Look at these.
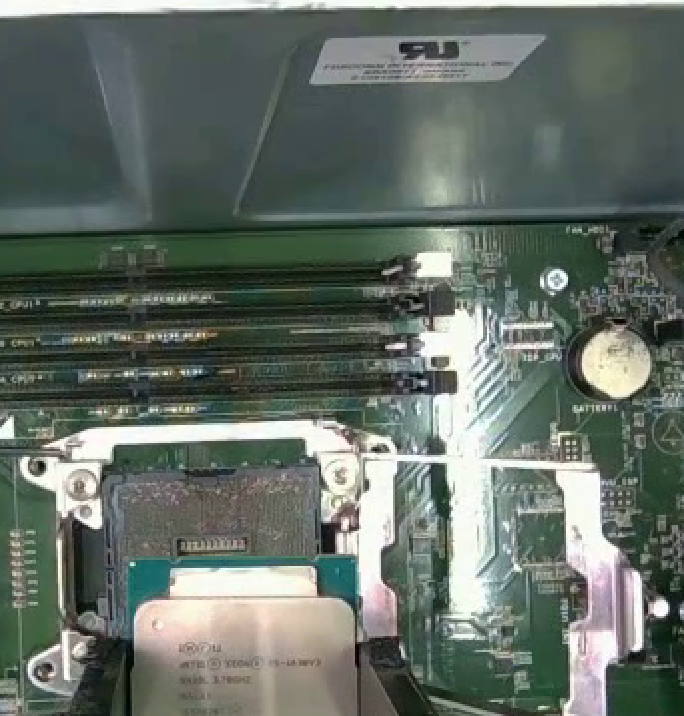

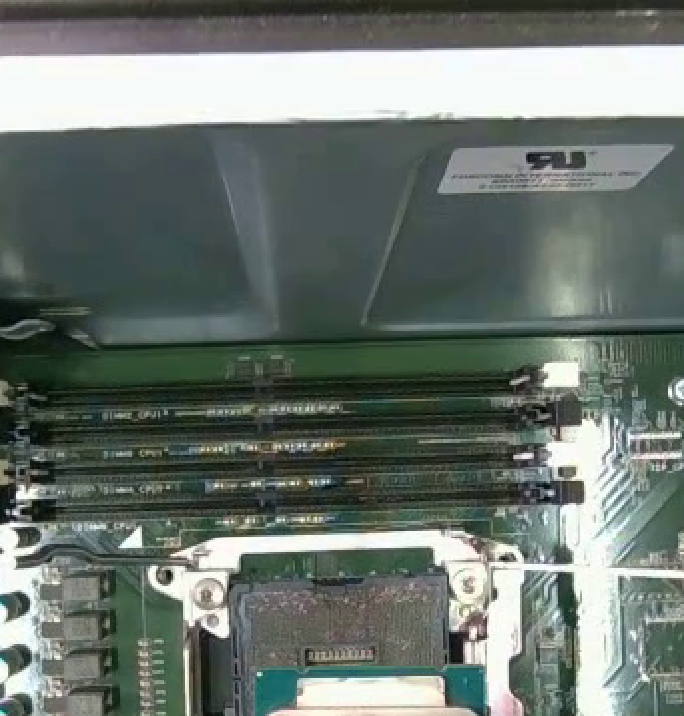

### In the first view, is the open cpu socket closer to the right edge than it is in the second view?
no

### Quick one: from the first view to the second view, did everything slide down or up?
down

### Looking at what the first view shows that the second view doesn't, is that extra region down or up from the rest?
down

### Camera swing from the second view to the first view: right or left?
right

